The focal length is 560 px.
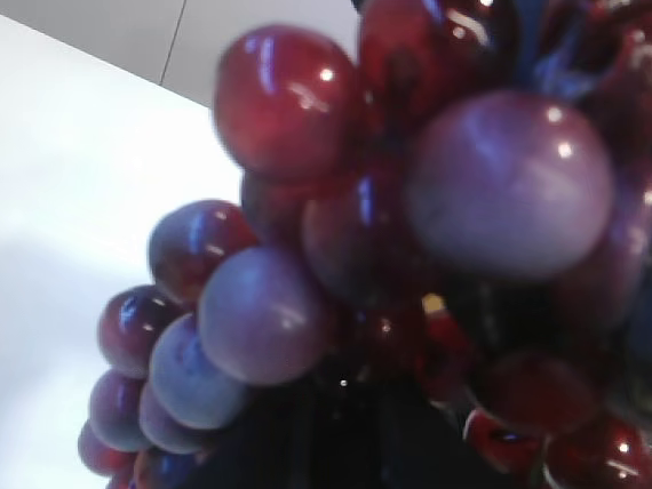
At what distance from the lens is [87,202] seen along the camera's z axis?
1.435ft

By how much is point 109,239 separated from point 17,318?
0.298 feet

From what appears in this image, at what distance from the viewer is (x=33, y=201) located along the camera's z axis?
41.6cm

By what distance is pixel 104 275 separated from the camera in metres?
0.40

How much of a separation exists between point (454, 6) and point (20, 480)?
32.0cm

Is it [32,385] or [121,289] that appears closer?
[32,385]

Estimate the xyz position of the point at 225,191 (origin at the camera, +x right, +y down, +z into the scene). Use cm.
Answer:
(-9.2, -4.9, 51.9)

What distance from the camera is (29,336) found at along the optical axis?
1.139ft

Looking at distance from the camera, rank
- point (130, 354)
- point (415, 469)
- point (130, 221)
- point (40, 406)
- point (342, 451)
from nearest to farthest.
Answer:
point (415, 469) → point (342, 451) → point (130, 354) → point (40, 406) → point (130, 221)

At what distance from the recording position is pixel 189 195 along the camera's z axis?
494 mm

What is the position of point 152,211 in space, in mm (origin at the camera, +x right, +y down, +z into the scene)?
(-141, -27, 461)

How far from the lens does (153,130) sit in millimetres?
531

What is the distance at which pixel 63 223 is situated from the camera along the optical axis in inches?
16.32

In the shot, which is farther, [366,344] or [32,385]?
[32,385]

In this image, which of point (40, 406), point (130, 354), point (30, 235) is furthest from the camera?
point (30, 235)

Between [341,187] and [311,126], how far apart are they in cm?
1.1

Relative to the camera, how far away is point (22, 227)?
0.40m

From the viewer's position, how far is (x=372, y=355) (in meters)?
0.10

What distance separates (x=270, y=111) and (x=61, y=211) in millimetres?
393

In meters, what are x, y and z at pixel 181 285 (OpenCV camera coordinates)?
(-0.028, 0.008, 0.107)

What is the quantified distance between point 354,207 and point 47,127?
1.533ft

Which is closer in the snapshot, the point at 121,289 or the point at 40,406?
the point at 40,406
